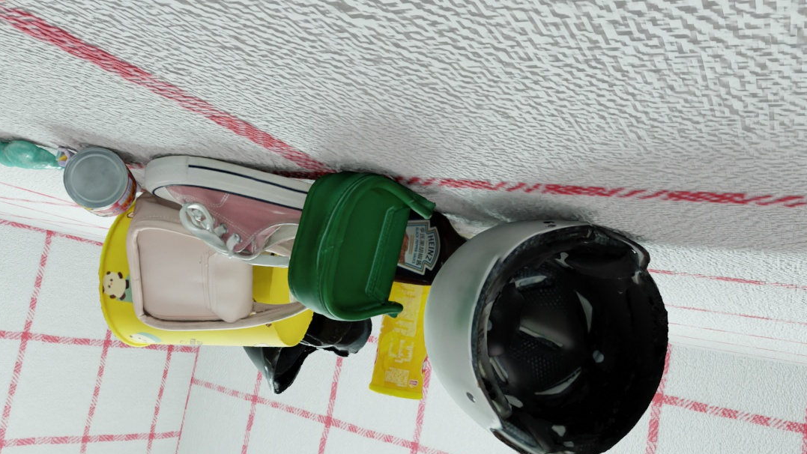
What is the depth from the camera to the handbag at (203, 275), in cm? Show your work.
Opposite edges: (142, 193), (298, 315)
Physical size across the line of sight: about 23.6 cm
Size in pixels = sqrt((298 - 142)^2 + (315 - 193)^2) = 198 px
Focal length: about 690 px
Depth = focal length * physical size / size in pixels = 690 * 23.6 / 198 = 82.2 cm
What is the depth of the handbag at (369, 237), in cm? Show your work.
Opposite edges: (378, 174), (331, 318)
Physical size across the line of sight: about 13.4 cm
Size in pixels = sqrt((378 - 331)^2 + (318 - 174)^2) = 151 px
Depth = focal length * physical size / size in pixels = 690 * 13.4 / 151 = 61.2 cm
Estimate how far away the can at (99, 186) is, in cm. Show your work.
Opposite edges: (63, 181), (135, 181)
Physical size across the line of sight: about 8.0 cm
Size in pixels = 135 - 63 = 72 px
Depth = focal length * physical size / size in pixels = 690 * 8.0 / 72 = 76.7 cm
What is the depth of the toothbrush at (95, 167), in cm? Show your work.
Opposite edges: (63, 175), (134, 177)
Physical size across the line of sight: about 8.8 cm
Size in pixels = sqrt((134 - 63)^2 + (177 - 175)^2) = 71 px
Depth = focal length * physical size / size in pixels = 690 * 8.8 / 71 = 85.5 cm
